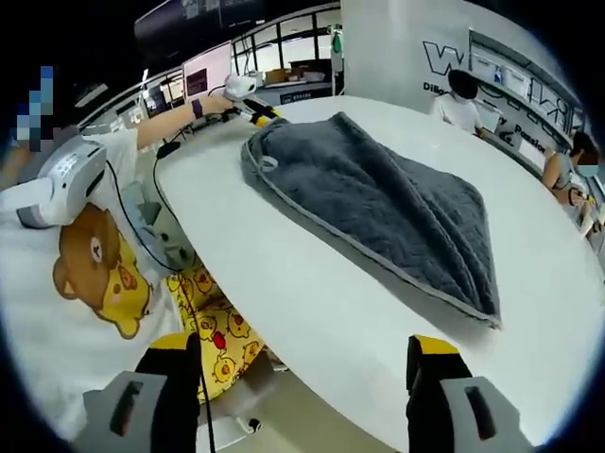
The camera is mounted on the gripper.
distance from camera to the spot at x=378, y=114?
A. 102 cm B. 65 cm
B
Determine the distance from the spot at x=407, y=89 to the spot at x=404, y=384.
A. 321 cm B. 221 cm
A
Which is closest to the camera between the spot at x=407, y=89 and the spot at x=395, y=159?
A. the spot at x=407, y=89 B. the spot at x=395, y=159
B
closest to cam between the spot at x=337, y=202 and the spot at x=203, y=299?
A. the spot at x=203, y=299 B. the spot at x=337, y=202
B
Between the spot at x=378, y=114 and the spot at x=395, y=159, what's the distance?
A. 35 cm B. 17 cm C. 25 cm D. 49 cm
D
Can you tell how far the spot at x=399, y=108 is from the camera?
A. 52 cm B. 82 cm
B
